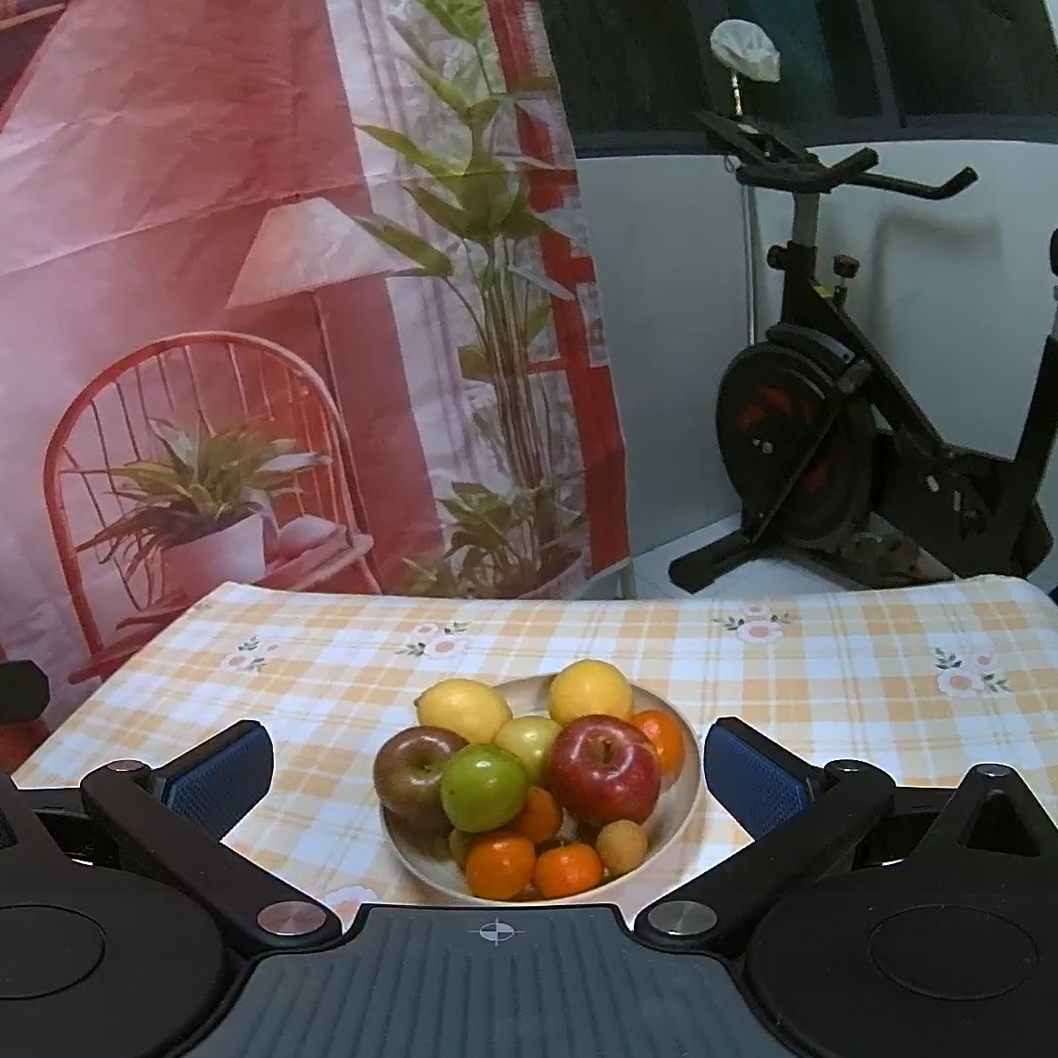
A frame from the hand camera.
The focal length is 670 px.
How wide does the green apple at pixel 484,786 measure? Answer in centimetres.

about 4.7 cm

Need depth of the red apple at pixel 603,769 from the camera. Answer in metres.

about 0.333 m

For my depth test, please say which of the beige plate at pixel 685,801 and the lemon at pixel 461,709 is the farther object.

the lemon

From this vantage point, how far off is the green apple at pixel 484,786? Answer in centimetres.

about 31.7 cm

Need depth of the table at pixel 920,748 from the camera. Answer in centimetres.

about 34.4 cm

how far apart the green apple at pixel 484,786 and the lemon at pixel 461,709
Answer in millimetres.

about 92 mm

